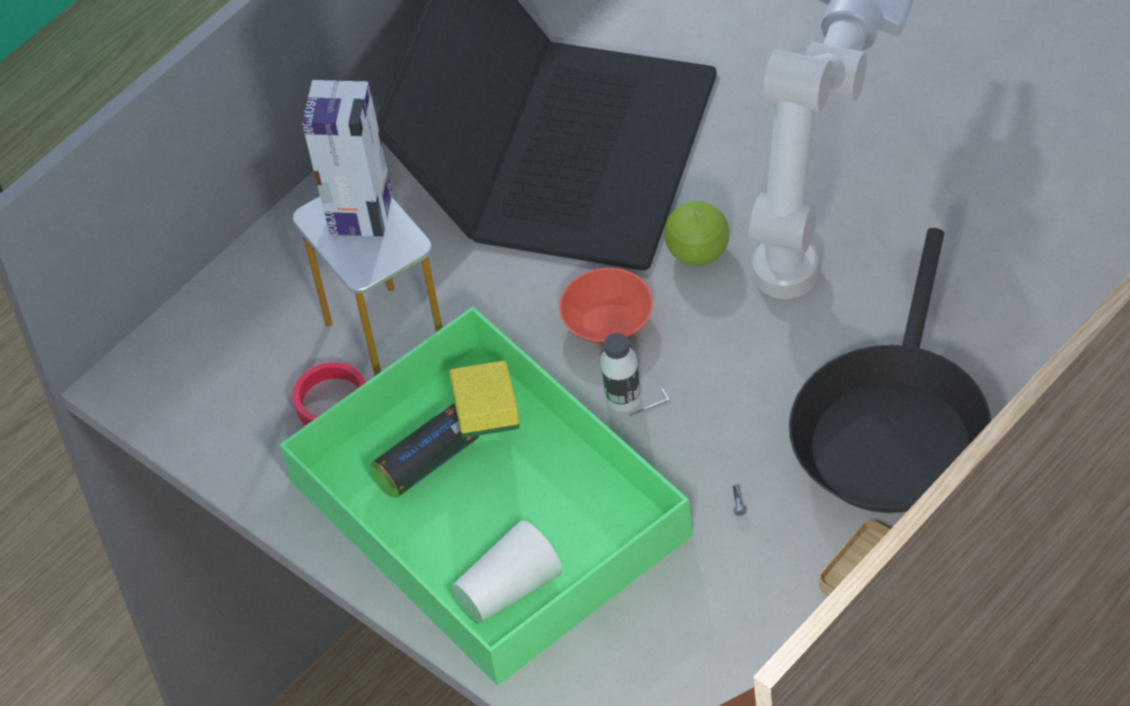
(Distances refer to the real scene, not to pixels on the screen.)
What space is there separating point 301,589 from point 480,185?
87.6 cm

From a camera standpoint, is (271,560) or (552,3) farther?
(271,560)

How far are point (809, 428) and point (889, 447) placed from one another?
9.8 centimetres

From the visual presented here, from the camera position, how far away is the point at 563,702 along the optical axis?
11.448 ft

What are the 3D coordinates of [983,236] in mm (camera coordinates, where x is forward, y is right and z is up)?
(3845, 527, 147)

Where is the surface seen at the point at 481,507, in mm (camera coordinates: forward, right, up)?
(3661, -100, -186)

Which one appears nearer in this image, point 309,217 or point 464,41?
point 309,217

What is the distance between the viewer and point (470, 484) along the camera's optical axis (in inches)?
145.01

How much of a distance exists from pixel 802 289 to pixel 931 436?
0.882ft

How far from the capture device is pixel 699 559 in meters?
3.591

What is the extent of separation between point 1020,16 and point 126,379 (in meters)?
1.272

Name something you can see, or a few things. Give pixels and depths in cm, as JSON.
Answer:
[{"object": "box", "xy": [348, 157], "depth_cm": 355.1}, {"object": "bowl", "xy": [606, 304], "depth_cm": 383.1}]

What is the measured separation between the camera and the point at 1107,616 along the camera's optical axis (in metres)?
3.624

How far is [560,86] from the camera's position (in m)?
4.051

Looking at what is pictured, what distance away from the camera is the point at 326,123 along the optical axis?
3508 millimetres

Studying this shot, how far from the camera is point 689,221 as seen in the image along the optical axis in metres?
3.809

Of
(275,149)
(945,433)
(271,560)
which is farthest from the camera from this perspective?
(271,560)

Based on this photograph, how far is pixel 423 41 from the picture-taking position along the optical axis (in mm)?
3884
